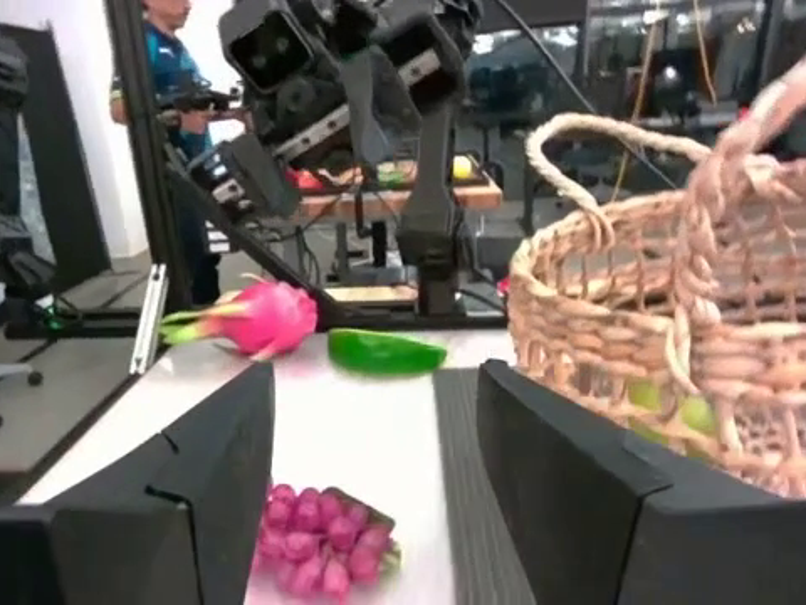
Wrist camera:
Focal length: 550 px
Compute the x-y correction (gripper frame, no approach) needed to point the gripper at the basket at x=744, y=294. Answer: Right 31.2 centimetres; down 9.1 centimetres.
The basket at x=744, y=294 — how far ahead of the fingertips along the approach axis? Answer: 30.7 centimetres.
